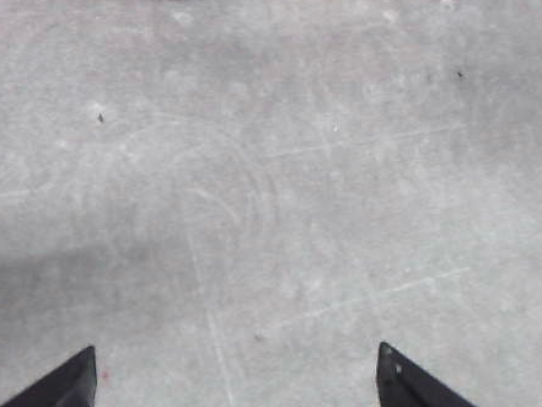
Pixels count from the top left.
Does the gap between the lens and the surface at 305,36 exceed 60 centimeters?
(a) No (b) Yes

a

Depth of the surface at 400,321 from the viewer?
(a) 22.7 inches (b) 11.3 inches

b

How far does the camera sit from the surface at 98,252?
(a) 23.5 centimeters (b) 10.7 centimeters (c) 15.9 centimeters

a

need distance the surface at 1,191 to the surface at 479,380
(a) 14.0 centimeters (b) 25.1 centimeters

b

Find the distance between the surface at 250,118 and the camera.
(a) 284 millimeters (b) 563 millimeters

a

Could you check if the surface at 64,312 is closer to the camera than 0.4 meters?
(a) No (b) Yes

b

